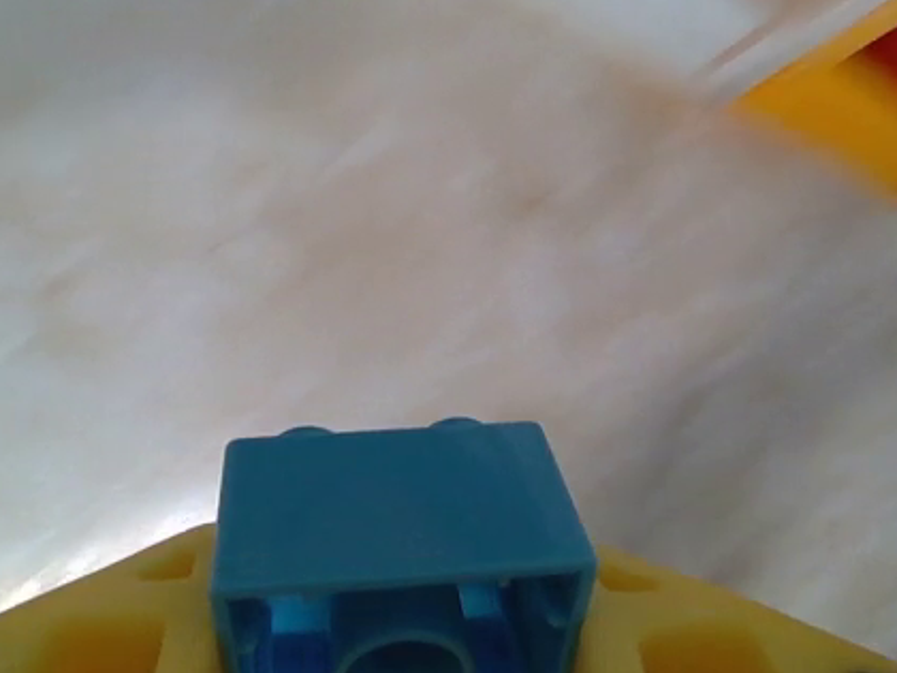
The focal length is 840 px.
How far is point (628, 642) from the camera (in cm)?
6.9
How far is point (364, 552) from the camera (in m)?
0.068
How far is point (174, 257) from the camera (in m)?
0.188
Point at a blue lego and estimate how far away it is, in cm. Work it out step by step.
Location: (400, 592)
Endpoints: (212, 599), (588, 599)
Size in pixels = 588 - 212 = 376 px
True size ≈ 3.1 cm
Depth = focal length * true size / size in pixels = 840 * 3.1 / 376 = 6.9 cm
